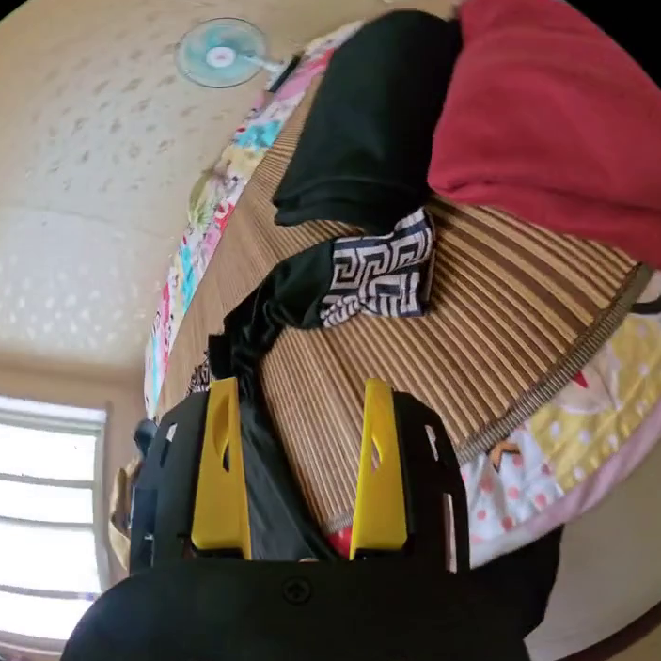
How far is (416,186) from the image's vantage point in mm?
260

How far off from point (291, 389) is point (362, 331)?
0.135 metres

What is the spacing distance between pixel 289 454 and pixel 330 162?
0.378m

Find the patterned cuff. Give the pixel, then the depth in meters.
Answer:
(381, 279), 0.284 meters

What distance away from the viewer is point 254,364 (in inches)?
16.99

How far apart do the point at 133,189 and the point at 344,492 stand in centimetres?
176.5

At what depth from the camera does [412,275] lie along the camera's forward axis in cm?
25.7

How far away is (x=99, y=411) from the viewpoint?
1580 millimetres

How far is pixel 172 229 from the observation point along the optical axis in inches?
56.20

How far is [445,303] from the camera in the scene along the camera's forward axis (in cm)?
23.8

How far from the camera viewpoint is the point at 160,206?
130.4cm

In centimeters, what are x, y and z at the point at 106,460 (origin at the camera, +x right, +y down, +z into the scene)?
(-169.7, 90.7, 135.9)

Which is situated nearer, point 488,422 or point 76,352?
point 488,422

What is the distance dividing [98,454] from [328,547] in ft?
7.675

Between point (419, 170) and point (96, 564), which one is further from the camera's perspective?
point (96, 564)

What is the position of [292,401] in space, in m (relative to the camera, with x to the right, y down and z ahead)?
(-0.050, 0.096, 0.346)

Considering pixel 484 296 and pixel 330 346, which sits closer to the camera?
pixel 484 296

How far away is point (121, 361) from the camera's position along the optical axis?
1.783 metres
